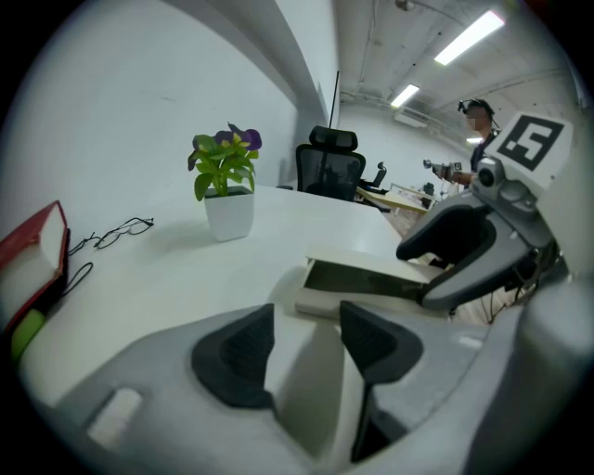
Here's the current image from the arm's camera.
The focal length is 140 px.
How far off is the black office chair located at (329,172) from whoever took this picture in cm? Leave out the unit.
92.4
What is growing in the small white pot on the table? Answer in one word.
Plant
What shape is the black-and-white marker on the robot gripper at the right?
The marker is square.
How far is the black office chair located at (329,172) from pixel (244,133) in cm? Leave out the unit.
89.5
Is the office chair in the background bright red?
No, the office chair is black.
